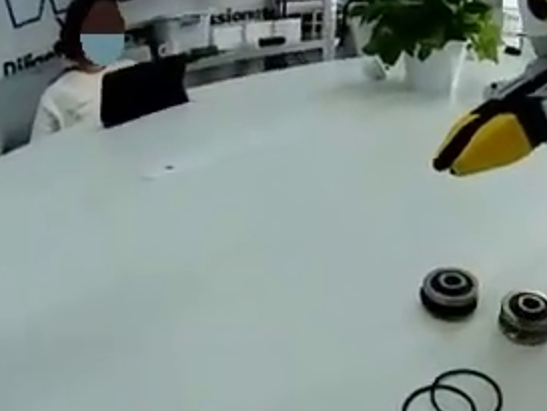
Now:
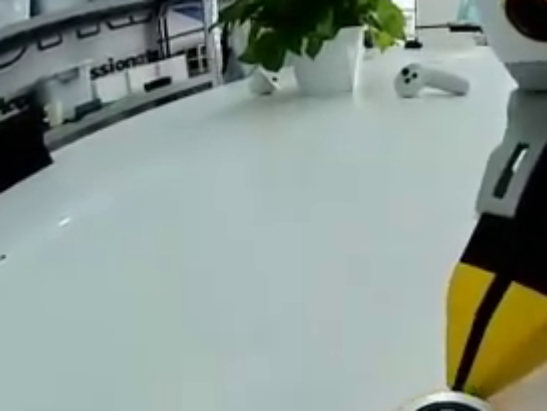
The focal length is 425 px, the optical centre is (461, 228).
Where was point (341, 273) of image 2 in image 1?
[418, 211]
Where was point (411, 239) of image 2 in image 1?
[461, 202]
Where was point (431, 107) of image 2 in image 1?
hidden
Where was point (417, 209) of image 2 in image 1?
[470, 187]
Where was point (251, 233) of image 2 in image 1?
[367, 181]
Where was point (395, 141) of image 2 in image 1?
hidden
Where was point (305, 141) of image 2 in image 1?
[407, 128]
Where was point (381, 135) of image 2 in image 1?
hidden
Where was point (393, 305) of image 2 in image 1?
[441, 230]
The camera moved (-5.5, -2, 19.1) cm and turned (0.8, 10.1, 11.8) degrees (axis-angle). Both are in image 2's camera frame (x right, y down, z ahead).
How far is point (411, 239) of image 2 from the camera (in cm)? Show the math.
Same point in image 1: (461, 202)
Lens distortion: small
Without the rotation = (461, 202) rotated by (-0.8, -10.1, -11.8) degrees = (381, 216)
Parallax in x = 381 - 411 = -30 px
Pixels from centre = 381 - 461 = -80 px
Depth = (focal length * move right - pixels from centre * move ahead) / parallax = (425 * (-5.5) - (-80) * 19.1) / (-30) = (-2337.5 - (-1528)) / (-30) = -809.5 / (-30) = 27.0 cm
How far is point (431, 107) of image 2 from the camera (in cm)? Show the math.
Same point in image 1: hidden, so can't triangulate
Estimated depth ≈ 62.1 cm
